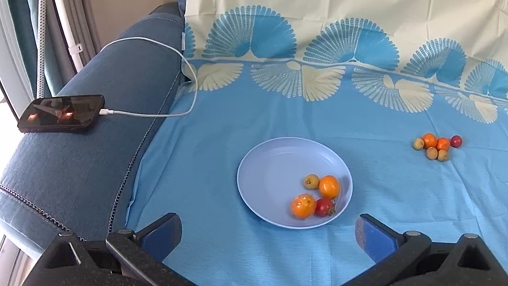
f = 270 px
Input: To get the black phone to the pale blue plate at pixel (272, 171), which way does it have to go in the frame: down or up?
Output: down
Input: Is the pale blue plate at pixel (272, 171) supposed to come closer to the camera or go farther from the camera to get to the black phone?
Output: closer
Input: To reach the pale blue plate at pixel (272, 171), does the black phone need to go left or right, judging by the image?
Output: right
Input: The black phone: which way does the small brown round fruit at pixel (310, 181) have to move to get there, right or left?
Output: left
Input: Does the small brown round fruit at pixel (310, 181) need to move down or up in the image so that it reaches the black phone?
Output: up
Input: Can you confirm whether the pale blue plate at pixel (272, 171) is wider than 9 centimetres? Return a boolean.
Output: true
